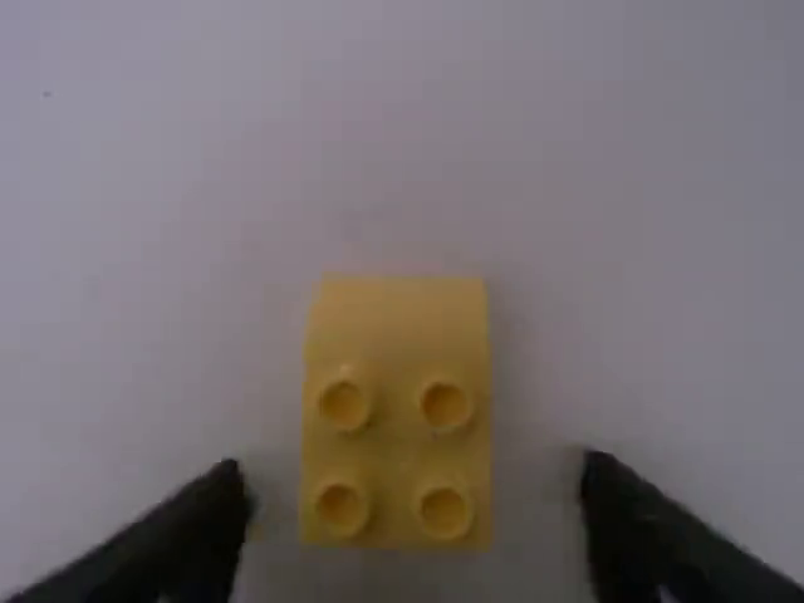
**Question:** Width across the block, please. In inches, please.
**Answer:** Somewhere near 1.2 in.

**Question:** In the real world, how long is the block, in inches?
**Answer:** About 1.8 in, I think.

